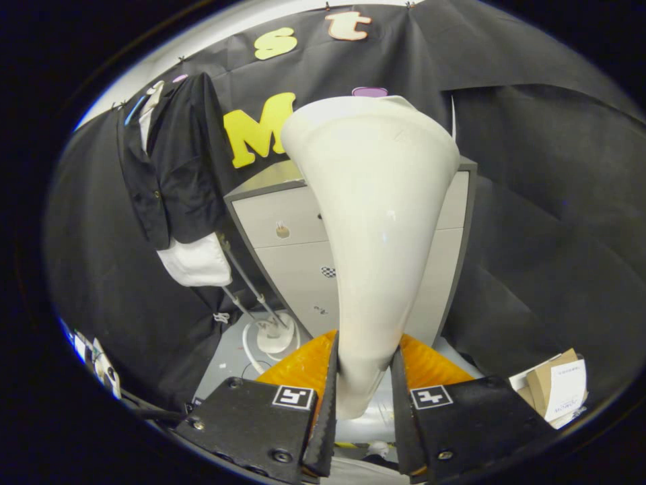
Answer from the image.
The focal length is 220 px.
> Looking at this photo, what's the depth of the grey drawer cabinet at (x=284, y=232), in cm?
~46.2cm
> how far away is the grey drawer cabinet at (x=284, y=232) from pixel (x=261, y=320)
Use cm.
~90.0cm
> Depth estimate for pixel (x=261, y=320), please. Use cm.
~113.2cm
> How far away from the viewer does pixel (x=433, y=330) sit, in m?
~0.687m
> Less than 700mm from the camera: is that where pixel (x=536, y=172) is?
yes
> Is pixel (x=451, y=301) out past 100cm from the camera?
no
